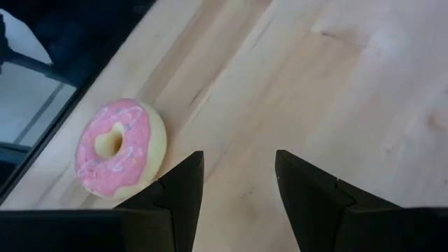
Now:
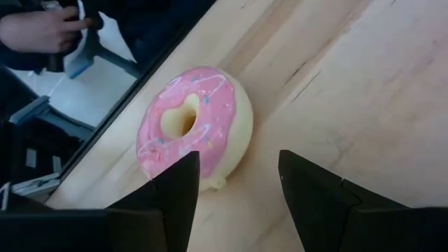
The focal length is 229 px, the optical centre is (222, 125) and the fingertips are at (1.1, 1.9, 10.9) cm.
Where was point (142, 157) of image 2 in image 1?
[81, 176]
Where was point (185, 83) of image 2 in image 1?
[111, 113]
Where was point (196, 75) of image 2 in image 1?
[119, 107]
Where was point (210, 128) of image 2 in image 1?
[133, 149]
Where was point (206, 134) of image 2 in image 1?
[131, 153]
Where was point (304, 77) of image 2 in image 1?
[202, 99]
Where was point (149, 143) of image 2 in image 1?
[86, 165]
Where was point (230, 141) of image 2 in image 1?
[148, 158]
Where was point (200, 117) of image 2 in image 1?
[125, 140]
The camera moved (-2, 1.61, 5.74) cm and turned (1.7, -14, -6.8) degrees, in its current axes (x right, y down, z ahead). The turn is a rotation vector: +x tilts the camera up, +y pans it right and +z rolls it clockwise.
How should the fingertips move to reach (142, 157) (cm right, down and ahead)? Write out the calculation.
In image 1: (81, 176)
Lens distortion: small
Corrected for the turn = (81, 176) rotated by (-1.7, 14, 6.8) degrees = (144, 165)
Shift in y = 165 - 157 = 8 px, too small to triangulate
Depth ≈ 14.7 cm
Right of the camera = (x - centre x) × depth / focal length = (142 - 222) × 14.7 / 229 = -5.1 cm
Down from the camera = (y - centre y) × depth / focal length = (157 - 125) × 14.7 / 229 = 2.1 cm
From the fingertips = (right, down, depth) - fingertips = (-5.1, 2.1, 14.7) - (1.1, 1.9, 10.9) = (-6.2, 0.2, 3.8) cm
Between the fingers? no
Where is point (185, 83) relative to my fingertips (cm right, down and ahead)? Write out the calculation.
In image 1: (111, 113)
Lens distortion: small
Corrected for the turn = (111, 113) rotated by (-1.7, 14, 6.8) degrees = (175, 112)
Shift in y = 112 - 83 = 29 px
Pixels from centre = 112 - 125 = -13 px
Depth = (focal length × move down - pixels from centre × move ahead) / shift = (229 × 1.61 - (-13) × 5.74) / 29 = (368.69 - (-74.62)) / 29 = 443.31 / 29 = 15.3 cm
Right of the camera = (x - centre x) × depth / focal length = (185 - 222) × 15.3 / 229 = -2.5 cm
Down from the camera = (y - centre y) × depth / focal length = (83 - 125) × 15.3 / 229 = -2.8 cm
From the fingertips = (right, down, depth) - fingertips = (-2.5, -2.8, 15.3) - (1.1, 1.9, 10.9) = (-3.6, -4.7, 4.4) cm
Between the fingers? no
